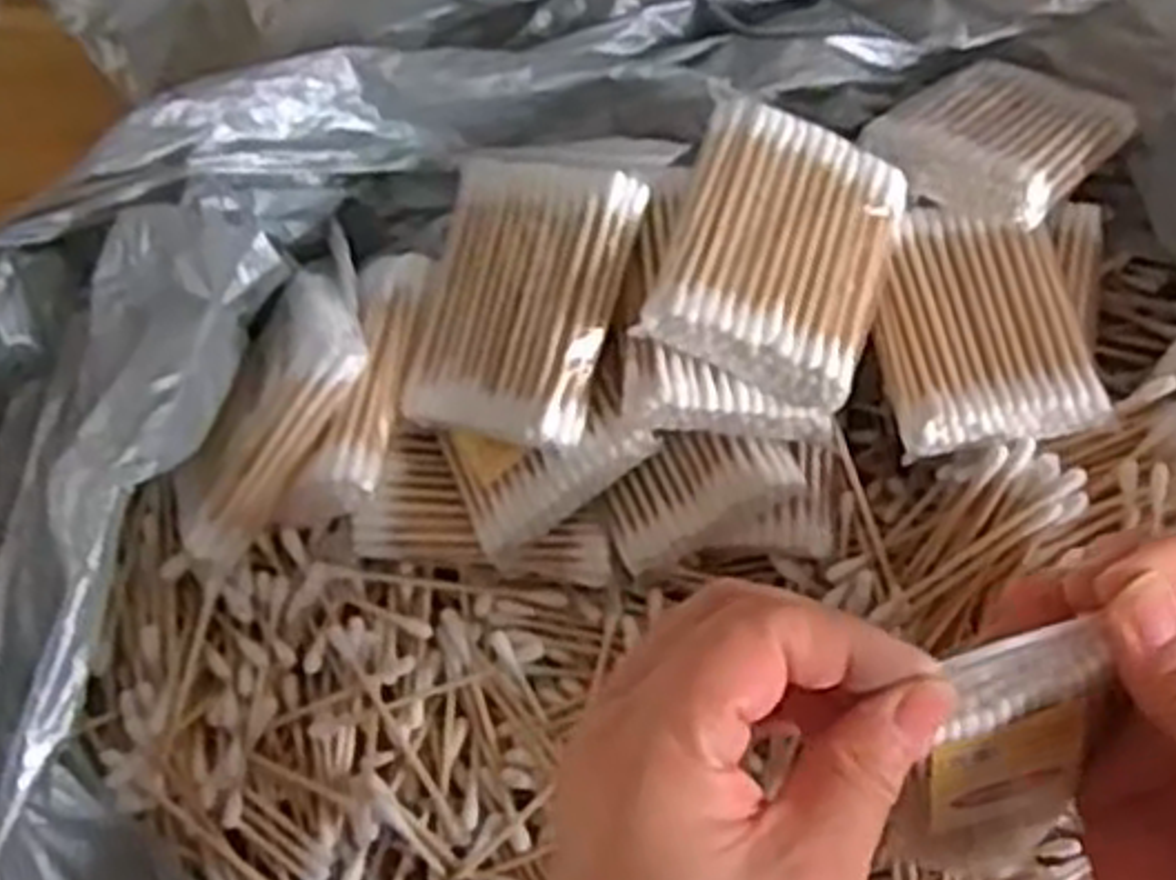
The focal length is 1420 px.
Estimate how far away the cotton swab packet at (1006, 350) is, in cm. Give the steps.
Edge pixels: (930, 209), (930, 458)
Real span ≈ 6.7 cm
Apparent span = 458 - 209 = 249 px
Depth = focal length * real span / apparent span = 1420 * 6.7 / 249 = 38.2 cm
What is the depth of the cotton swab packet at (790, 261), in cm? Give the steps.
Edge pixels: (826, 127), (735, 376)
Real span ≈ 7.0 cm
Apparent span = sqrt((826 - 735)^2 + (376 - 127)^2) = 265 px
Depth = focal length * real span / apparent span = 1420 * 7.0 / 265 = 37.5 cm
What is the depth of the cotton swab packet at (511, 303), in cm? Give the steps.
Edge pixels: (562, 162), (483, 436)
Real span ≈ 7.6 cm
Apparent span = sqrt((562 - 483)^2 + (436 - 162)^2) = 285 px
Depth = focal length * real span / apparent span = 1420 * 7.6 / 285 = 37.9 cm
